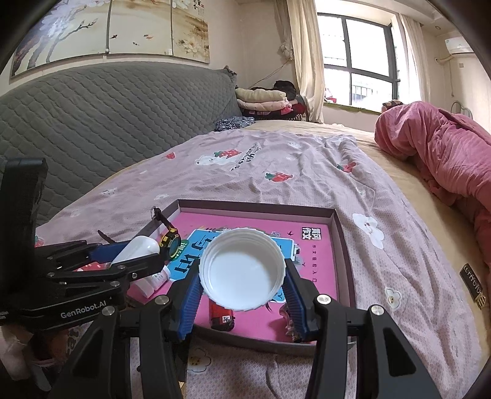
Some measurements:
Input: which one closer to camera, the box @ (341, 233) or the grey quilted headboard @ (107, 110)? Tell me briefly.
Output: The box.
Input: Quick check: width of the white ribbed jar lid @ (242, 273) (centimetres)? Tell me briefly.
Output: roughly 5 cm
Input: How far away from the viewer does the white ribbed jar lid @ (242, 273) sit (centimetres)? Answer in a sentence.
Output: The camera is 11 cm from the white ribbed jar lid @ (242, 273).
